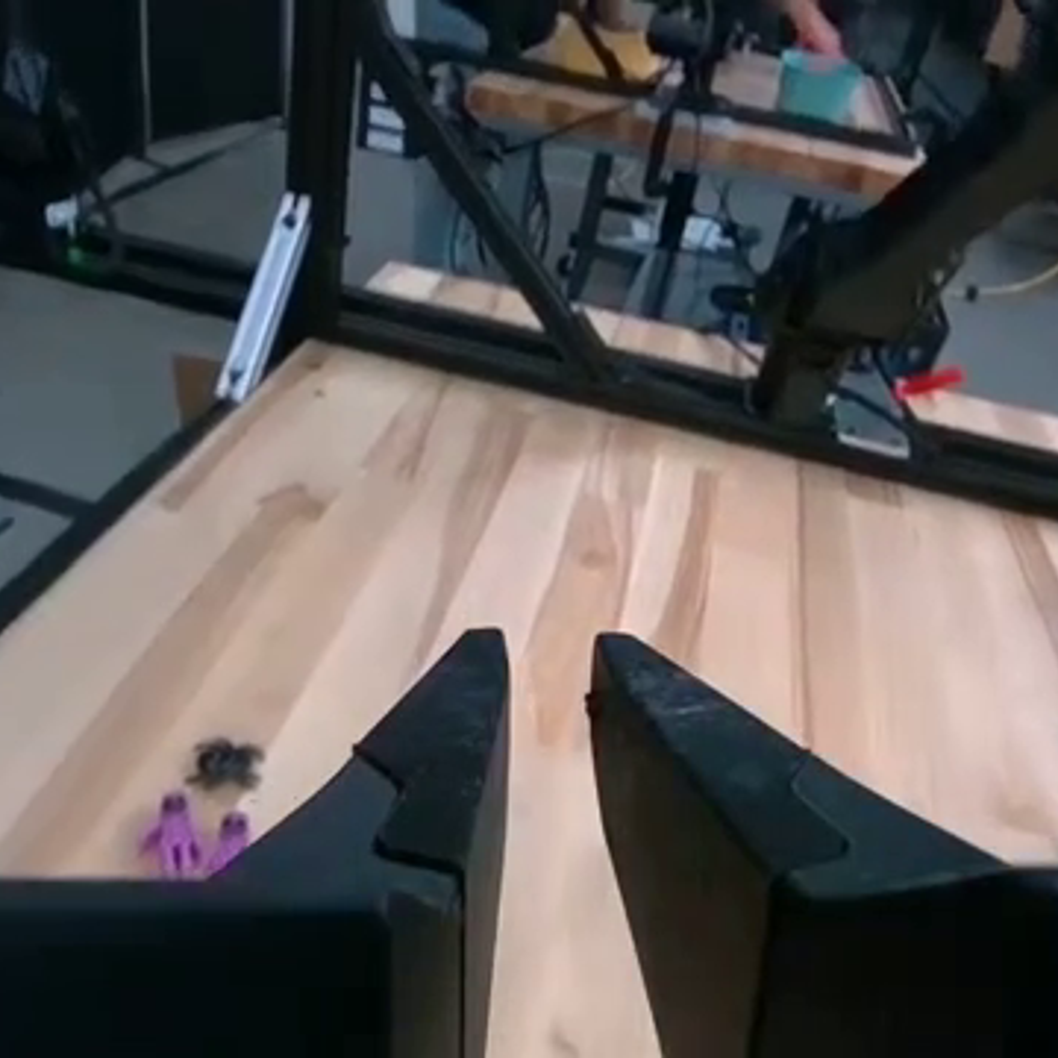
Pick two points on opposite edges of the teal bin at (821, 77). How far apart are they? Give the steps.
True size ≈ 13.0 cm
Opposite edges: (781, 79), (853, 93)
Size in the image = √((853 − 781)² + (93 − 79)²) = 73 px
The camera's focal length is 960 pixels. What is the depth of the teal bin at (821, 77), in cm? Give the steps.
Distance = focal length × true size ÷ size in the image = 960 × 13.0 ÷ 73 = 171.0 cm
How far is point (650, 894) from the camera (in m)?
0.087
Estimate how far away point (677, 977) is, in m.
0.080
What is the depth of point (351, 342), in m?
0.720
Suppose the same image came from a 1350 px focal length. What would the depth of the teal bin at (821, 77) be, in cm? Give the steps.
Distance = focal length × true size ÷ size in the image = 1350 × 13.0 ÷ 73 = 240.4 cm
